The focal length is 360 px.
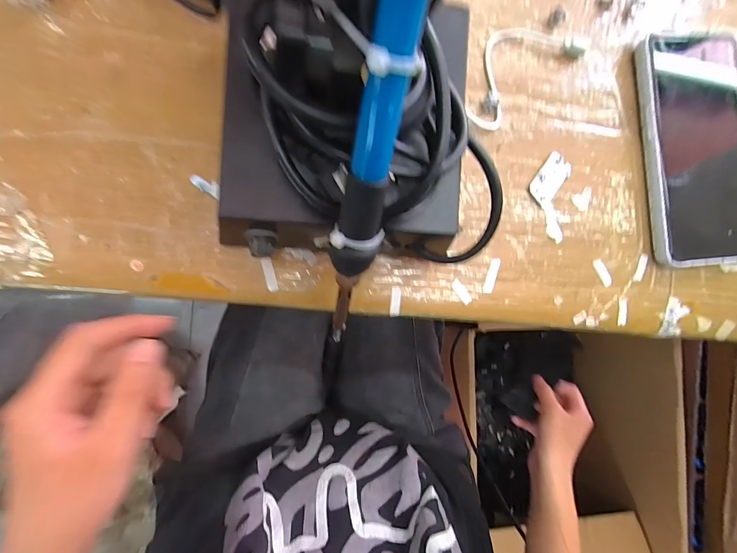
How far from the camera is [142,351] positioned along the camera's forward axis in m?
0.19

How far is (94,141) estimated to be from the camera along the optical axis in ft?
0.69

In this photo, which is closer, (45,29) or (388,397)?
(45,29)

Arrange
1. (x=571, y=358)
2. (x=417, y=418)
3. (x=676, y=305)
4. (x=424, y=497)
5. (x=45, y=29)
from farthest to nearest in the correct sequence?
(x=571, y=358) → (x=417, y=418) → (x=424, y=497) → (x=676, y=305) → (x=45, y=29)

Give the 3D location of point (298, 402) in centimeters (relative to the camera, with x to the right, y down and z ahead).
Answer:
(-7.8, 14.0, 40.1)

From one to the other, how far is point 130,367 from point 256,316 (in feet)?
0.64

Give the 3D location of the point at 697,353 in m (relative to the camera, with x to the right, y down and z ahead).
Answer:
(0.674, 0.158, 0.738)

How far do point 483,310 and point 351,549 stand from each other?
21.9 cm

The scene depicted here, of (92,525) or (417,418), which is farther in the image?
(417,418)

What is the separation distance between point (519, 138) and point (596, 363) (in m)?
0.78

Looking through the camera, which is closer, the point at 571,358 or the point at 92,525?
the point at 92,525

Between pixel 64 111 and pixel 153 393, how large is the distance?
0.17m

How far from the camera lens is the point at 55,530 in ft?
0.55

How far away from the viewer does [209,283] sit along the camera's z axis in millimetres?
220

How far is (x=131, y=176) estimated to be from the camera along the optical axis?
0.21 m

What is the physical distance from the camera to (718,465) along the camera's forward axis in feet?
2.25

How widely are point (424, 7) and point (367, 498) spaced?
361 millimetres

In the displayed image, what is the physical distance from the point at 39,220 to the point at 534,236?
0.30 metres

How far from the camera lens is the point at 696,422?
716mm

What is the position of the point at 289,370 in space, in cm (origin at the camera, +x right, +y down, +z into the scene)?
(-8.4, 10.1, 38.5)

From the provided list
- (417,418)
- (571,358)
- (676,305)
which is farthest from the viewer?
(571,358)

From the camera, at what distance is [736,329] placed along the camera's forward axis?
0.896ft

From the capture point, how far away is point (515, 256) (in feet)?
0.81
